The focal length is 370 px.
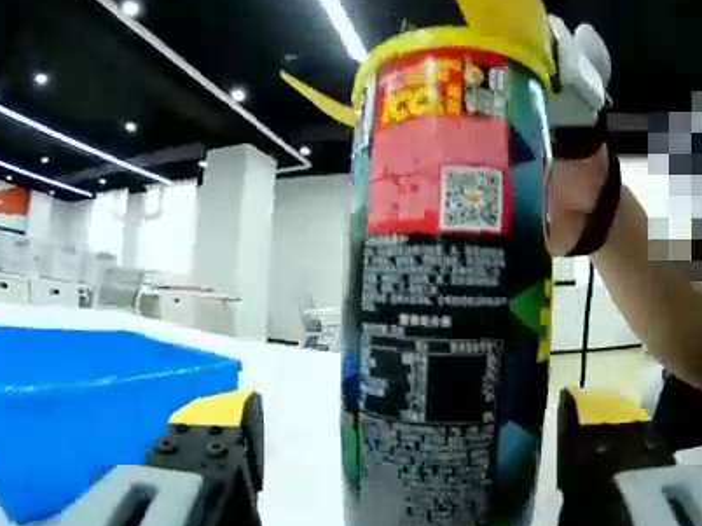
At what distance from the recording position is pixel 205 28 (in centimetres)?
246.5

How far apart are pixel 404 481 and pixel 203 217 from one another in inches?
191.42

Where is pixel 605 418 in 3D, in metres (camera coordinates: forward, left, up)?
(0.073, -0.063, -0.043)

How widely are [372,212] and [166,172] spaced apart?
250.94 inches

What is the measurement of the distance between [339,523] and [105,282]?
2.69m

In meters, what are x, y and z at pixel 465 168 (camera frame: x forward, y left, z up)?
(0.084, -0.027, 0.023)

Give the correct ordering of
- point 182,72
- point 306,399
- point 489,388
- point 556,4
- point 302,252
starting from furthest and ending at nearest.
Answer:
point 302,252 > point 182,72 > point 556,4 > point 306,399 > point 489,388

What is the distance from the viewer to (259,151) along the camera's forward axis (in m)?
4.54

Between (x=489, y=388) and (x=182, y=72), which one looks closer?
(x=489, y=388)

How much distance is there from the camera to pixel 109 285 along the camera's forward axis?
2252 millimetres

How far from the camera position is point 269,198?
4.70 meters

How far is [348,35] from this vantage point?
2244 millimetres

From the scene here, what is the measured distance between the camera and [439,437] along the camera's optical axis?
8.3 cm

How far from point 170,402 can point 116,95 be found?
14.786ft

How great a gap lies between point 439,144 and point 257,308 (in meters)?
4.52

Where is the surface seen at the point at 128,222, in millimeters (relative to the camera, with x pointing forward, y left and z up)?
(5791, 4076, 582)

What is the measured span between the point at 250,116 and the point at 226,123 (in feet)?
1.88

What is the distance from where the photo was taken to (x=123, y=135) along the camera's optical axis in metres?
4.28

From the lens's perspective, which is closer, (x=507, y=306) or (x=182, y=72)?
(x=507, y=306)

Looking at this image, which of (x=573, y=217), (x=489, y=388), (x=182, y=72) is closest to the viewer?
(x=489, y=388)

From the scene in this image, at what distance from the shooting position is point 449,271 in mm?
84

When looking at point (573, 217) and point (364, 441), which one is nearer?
point (364, 441)

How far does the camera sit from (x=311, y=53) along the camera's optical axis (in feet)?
9.39
